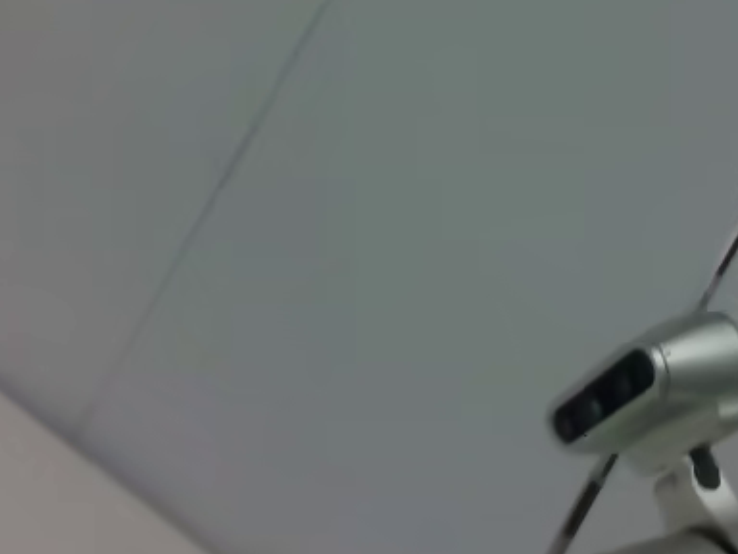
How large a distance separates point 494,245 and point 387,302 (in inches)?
3.72

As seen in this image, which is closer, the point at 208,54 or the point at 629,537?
the point at 629,537

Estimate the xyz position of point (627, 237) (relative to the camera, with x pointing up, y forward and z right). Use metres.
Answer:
(0.028, 0.844, 0.184)

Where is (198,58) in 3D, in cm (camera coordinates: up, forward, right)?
(19.0, 100.6, -14.8)

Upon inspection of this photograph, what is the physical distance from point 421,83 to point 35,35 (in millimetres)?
389

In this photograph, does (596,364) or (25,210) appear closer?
(596,364)

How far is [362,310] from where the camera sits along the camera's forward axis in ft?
2.98

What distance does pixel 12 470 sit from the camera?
829 millimetres

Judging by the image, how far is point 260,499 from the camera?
36.02 inches

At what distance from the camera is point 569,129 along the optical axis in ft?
2.86

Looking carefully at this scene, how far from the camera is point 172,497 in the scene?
94.3 centimetres

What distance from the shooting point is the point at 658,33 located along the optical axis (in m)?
0.86

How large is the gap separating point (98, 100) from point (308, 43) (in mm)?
207

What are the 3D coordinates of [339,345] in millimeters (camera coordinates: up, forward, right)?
(-53, 912, -23)

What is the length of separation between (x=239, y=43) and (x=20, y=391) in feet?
1.17

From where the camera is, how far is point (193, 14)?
3.331ft

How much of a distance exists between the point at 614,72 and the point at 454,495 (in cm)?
33.1

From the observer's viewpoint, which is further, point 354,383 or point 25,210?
point 25,210

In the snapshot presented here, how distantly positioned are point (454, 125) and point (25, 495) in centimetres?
41.5

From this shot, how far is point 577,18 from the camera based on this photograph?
886 mm

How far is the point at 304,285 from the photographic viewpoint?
932 mm
